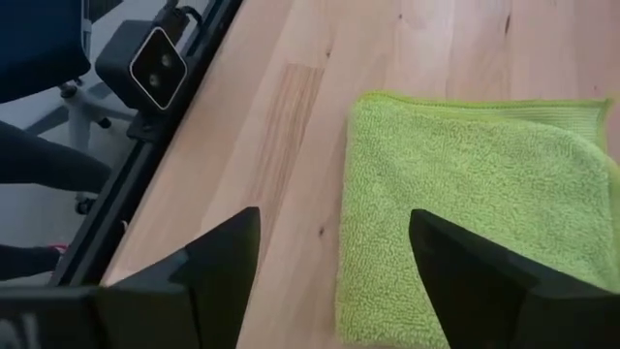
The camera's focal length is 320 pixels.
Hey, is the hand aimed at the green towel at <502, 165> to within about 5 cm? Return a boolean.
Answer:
false
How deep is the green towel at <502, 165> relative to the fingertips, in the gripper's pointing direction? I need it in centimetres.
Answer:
9.4 cm
